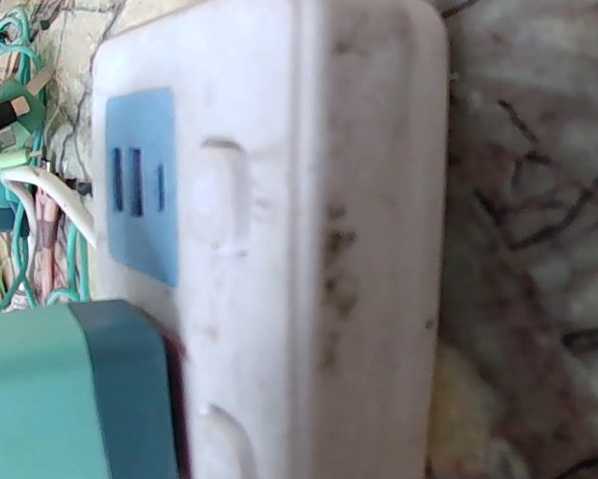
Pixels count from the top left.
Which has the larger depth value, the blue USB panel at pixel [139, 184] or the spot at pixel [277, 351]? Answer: the blue USB panel at pixel [139, 184]
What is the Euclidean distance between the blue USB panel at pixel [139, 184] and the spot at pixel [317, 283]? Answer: 4.8 cm
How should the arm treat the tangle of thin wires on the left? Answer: Gently, without snagging or pulling
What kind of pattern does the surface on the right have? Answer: Marbled, with dark veins
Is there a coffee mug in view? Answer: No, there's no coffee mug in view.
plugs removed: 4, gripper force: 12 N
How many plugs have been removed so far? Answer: 4 plugs have been removed so far.
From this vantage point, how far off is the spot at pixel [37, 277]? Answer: 29.8 cm
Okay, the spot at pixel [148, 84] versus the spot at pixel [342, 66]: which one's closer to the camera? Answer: the spot at pixel [342, 66]
